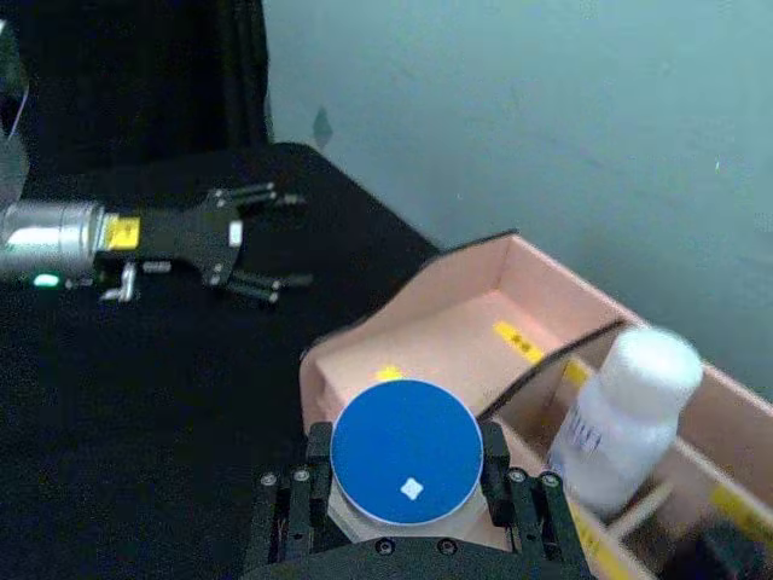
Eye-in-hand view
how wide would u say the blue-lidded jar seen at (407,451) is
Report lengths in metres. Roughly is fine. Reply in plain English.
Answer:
The width of the blue-lidded jar seen at (407,451) is 0.05 metres.
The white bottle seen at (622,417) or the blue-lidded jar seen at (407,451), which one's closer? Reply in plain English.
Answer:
Between the blue-lidded jar seen at (407,451) and the white bottle seen at (622,417), the one more in the foreground is the blue-lidded jar.
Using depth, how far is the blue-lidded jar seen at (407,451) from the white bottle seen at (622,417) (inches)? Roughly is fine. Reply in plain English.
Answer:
A straight line from the blue-lidded jar seen at (407,451) to the white bottle seen at (622,417) would be 5 inches long.
